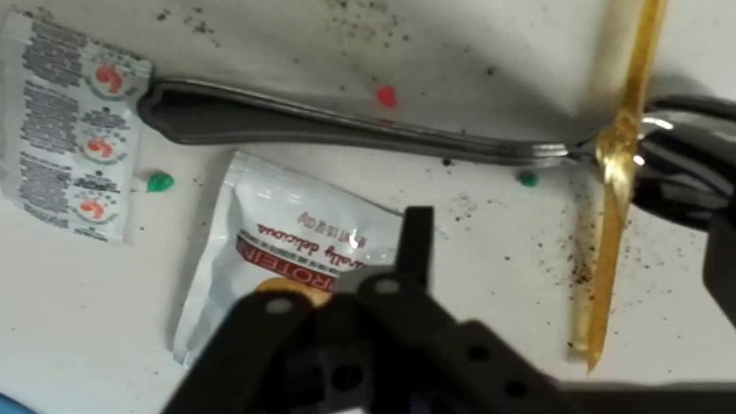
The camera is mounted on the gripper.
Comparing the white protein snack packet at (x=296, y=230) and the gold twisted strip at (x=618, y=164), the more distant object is the white protein snack packet.
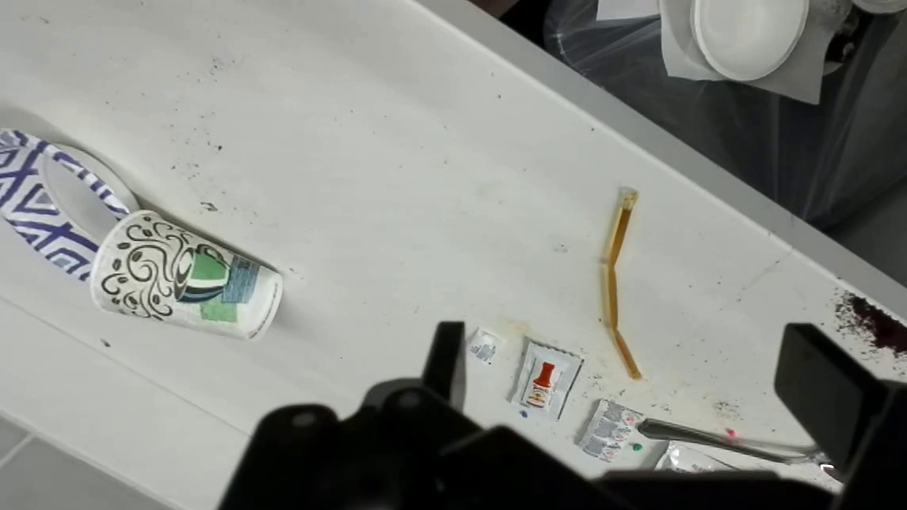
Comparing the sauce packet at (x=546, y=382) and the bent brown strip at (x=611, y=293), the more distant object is the sauce packet.
